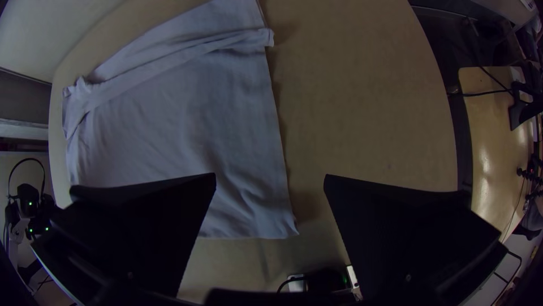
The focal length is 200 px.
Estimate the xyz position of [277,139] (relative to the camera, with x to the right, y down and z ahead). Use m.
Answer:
(0.009, 0.014, 0.253)

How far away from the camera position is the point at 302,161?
0.812ft

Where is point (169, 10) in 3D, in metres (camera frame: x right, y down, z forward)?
(-0.202, -0.239, 0.299)

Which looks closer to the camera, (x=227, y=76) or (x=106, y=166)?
(x=227, y=76)

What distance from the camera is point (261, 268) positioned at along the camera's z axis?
0.242 m

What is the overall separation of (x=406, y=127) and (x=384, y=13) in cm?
19.4

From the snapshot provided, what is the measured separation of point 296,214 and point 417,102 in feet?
0.790

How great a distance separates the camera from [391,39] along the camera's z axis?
0.788ft

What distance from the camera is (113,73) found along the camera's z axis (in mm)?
300

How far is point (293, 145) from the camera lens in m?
0.250

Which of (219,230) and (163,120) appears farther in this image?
(163,120)

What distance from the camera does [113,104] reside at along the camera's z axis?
0.299 metres

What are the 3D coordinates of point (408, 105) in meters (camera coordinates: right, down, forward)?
(0.201, -0.035, 0.231)

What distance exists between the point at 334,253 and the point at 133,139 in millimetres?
377

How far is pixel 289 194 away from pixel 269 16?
26.5 centimetres

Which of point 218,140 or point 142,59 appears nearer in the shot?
point 218,140

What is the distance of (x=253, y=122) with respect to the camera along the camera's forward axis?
0.259 meters

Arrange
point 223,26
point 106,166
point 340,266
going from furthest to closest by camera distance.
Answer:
point 106,166 > point 223,26 > point 340,266

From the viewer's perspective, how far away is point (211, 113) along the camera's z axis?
0.268 meters

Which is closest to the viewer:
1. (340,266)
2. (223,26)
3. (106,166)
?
(340,266)

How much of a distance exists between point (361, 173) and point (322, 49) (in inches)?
7.09

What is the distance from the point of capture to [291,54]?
0.260 meters

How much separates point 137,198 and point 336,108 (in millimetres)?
242
